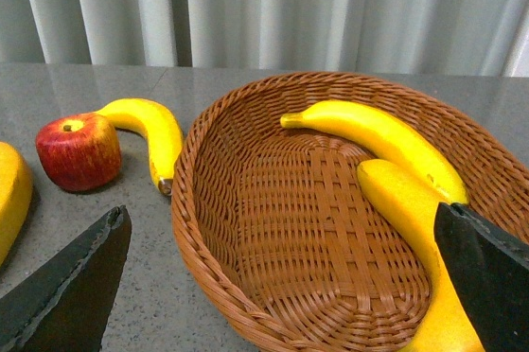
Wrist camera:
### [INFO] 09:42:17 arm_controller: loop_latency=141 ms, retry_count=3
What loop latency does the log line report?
The log line reports a loop latency of 141 ms.

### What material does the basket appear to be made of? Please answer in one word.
Wicker

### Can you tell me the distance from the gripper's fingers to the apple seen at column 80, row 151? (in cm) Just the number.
27.1

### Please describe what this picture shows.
The picture shows a brown woven basket holding yellow fruit on a grey surface, with a red apple, a banana and another yellow item beside it, and dark gripper fingers at the edges.

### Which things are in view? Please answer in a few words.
Basket, bananas, apple, yellow object, gripper fingers.

